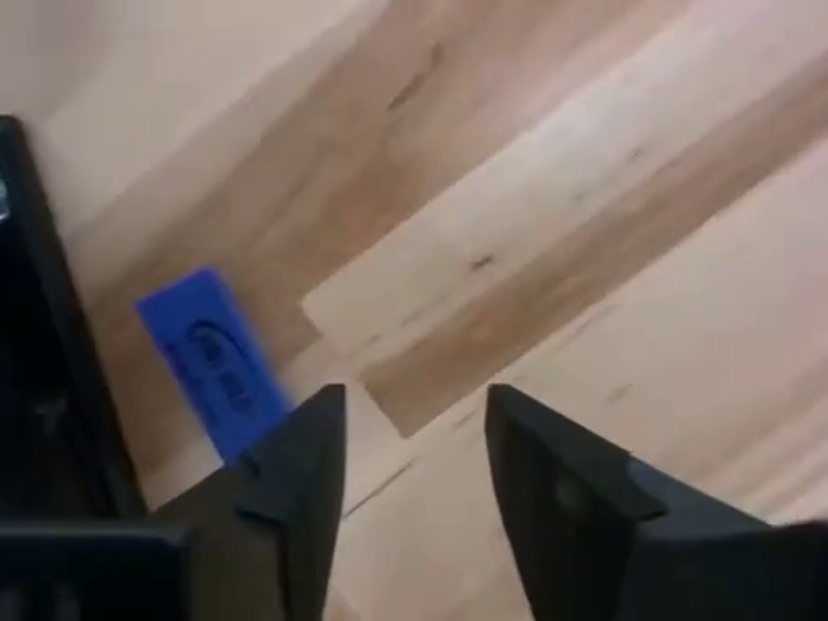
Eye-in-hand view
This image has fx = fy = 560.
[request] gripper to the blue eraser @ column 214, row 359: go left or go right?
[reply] Left
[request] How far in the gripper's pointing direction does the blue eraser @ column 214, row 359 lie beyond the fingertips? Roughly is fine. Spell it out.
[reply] Twenty-six millimetres
